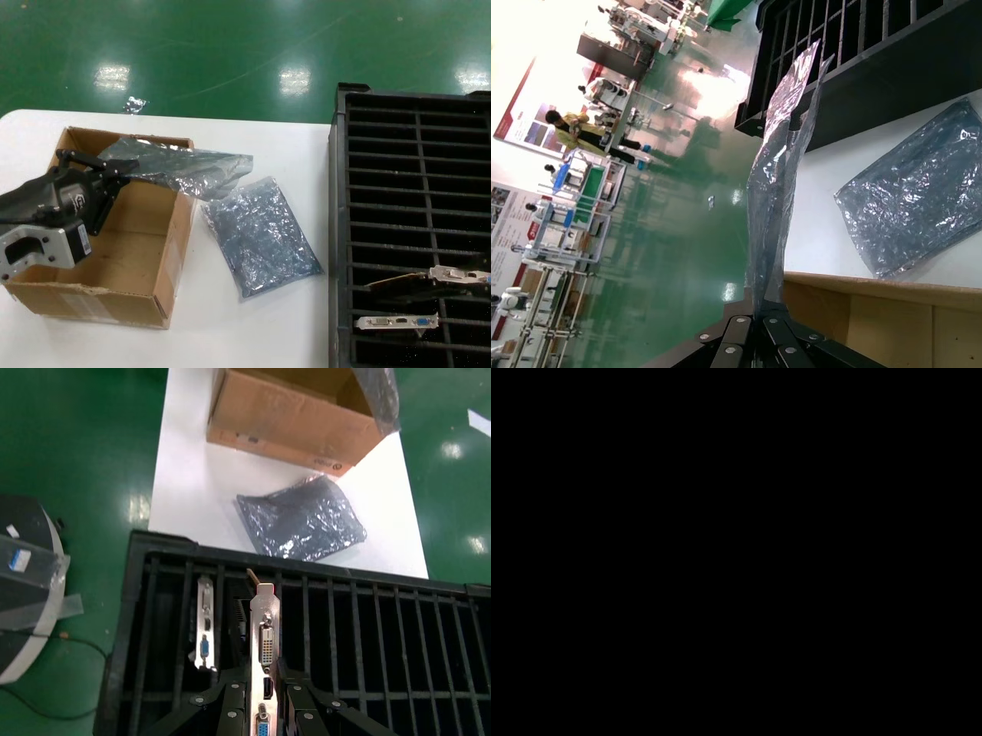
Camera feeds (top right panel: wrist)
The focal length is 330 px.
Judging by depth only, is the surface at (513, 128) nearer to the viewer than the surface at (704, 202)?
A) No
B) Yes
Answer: A) No
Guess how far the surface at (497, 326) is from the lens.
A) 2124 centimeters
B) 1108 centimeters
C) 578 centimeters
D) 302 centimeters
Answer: C) 578 centimeters
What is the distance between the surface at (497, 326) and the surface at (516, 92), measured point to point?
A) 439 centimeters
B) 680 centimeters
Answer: A) 439 centimeters
